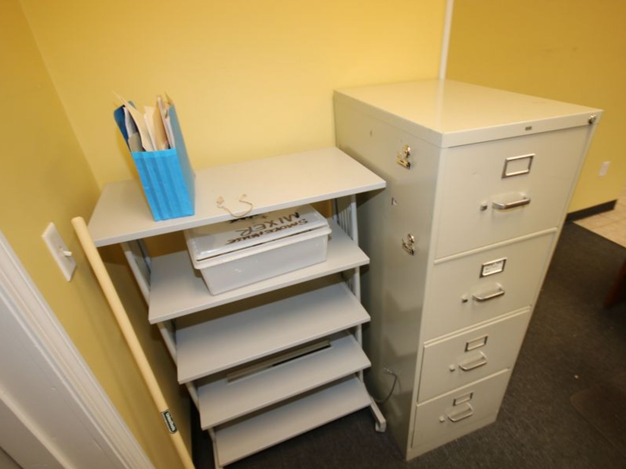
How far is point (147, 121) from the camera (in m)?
0.779
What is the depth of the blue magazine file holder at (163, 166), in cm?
82.9
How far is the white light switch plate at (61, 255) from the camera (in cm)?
73.2
